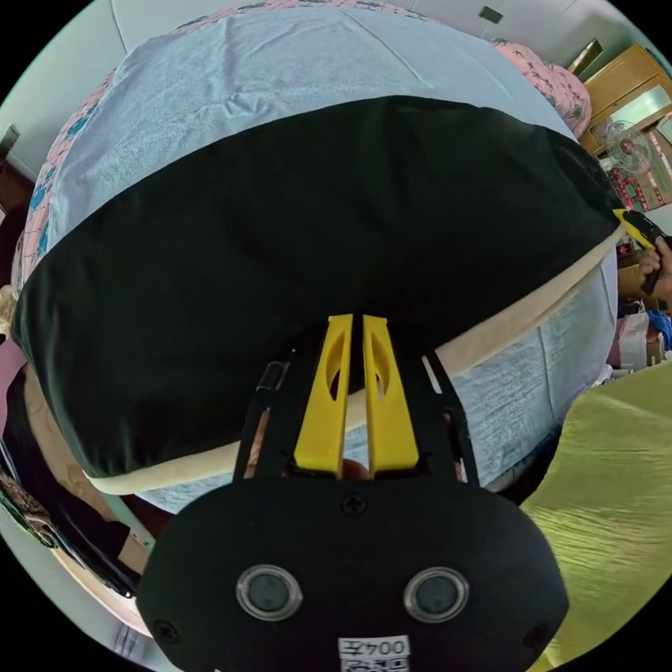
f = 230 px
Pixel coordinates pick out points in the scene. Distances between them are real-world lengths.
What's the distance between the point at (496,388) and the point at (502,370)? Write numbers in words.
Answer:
Twenty-four millimetres.
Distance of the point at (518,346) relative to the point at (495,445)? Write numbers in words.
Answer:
One hundred thirty-seven millimetres.
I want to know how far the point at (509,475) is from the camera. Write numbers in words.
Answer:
Two hundred forty millimetres.
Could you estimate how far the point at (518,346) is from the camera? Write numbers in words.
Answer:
Two hundred forty-six millimetres.
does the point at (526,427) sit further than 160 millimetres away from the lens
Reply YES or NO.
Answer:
YES.
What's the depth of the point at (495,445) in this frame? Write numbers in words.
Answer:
Two hundred forty millimetres.
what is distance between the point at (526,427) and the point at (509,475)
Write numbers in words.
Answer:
Seventy-six millimetres.
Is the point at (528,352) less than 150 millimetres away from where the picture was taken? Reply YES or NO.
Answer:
NO.
